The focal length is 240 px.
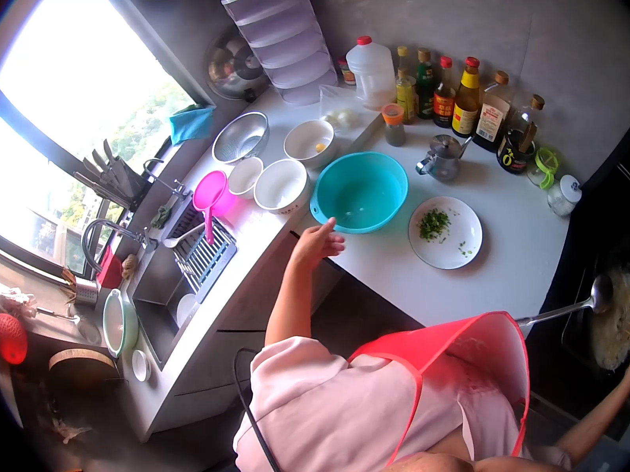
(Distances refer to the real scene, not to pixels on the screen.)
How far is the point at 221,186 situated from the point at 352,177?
378 millimetres

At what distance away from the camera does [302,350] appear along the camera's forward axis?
35.4 centimetres

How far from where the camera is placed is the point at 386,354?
0.330m

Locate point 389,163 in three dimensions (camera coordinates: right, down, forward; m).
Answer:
(0.189, -0.186, 0.579)

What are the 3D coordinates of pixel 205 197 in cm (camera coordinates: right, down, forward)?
(-33.6, -11.6, 68.3)

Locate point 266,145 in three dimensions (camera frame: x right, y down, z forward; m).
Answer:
(-0.172, -0.308, 0.779)

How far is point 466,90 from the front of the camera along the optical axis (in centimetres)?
46.4

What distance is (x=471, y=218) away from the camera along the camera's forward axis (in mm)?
494

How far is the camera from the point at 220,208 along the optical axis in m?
0.716

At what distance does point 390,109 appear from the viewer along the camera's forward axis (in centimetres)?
57.3

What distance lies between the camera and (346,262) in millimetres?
598

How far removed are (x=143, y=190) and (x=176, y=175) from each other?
16.0 cm

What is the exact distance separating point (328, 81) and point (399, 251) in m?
0.671

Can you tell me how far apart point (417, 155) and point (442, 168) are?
0.149 m

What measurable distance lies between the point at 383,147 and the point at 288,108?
41.1cm

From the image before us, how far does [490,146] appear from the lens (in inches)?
21.86

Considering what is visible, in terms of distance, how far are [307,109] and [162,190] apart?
0.645 meters

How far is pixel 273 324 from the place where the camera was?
0.437 metres
